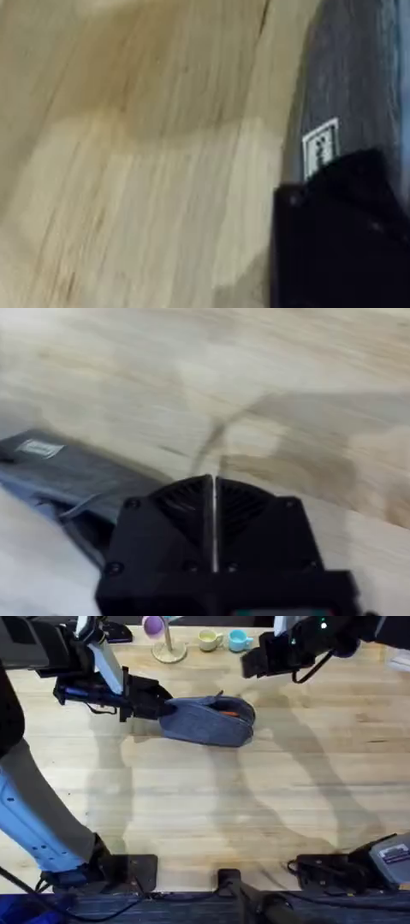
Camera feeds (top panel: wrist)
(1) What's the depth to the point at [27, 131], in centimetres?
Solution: 28.3 centimetres
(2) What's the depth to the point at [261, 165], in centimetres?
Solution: 28.0 centimetres
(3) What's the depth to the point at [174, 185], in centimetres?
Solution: 27.3 centimetres
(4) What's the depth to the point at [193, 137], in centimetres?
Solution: 28.6 centimetres
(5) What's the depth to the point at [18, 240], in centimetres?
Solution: 25.8 centimetres
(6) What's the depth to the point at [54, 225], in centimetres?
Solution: 26.2 centimetres
